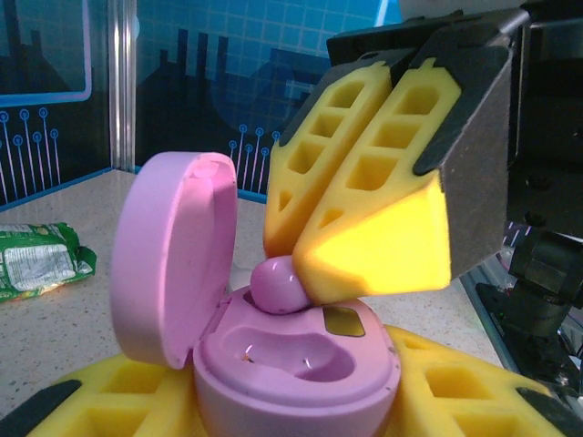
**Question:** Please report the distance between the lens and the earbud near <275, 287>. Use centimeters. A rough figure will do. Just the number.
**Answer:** 8

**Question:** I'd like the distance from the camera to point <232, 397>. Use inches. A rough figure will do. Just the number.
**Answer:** 2

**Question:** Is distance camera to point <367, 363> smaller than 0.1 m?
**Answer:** Yes

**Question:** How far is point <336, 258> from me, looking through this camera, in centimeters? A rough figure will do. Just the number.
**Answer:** 8

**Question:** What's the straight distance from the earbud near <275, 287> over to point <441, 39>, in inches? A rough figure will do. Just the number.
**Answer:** 3

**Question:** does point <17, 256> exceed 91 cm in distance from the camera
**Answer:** No

